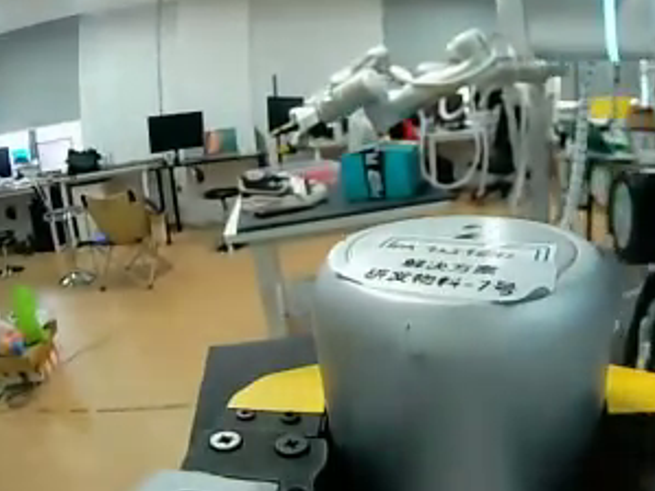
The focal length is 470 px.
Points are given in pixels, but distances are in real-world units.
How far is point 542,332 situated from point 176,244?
15.131 ft

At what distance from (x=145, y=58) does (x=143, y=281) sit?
2.534 m

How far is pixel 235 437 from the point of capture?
8.1 centimetres

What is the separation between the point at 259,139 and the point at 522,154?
327.7 centimetres

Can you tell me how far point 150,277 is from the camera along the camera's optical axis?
11.349ft

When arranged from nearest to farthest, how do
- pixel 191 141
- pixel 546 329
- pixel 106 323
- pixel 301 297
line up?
pixel 546 329 < pixel 301 297 < pixel 106 323 < pixel 191 141

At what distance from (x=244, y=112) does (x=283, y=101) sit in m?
0.667

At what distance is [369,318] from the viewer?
0.067 m

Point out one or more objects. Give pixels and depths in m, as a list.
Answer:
- probe (458,329): 0.060 m

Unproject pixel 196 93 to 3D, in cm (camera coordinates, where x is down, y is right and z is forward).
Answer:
(-151.4, -147.4, 464.3)

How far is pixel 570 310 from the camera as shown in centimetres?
5.9

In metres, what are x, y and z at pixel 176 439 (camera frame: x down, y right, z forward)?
(0.739, -0.624, 1.619)

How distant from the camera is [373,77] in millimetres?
1422

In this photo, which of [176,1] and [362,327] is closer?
[362,327]

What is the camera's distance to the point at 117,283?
11.197 feet

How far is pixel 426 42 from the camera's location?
15.282 ft

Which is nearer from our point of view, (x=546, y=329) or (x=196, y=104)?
(x=546, y=329)

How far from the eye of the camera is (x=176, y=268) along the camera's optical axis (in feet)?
12.045
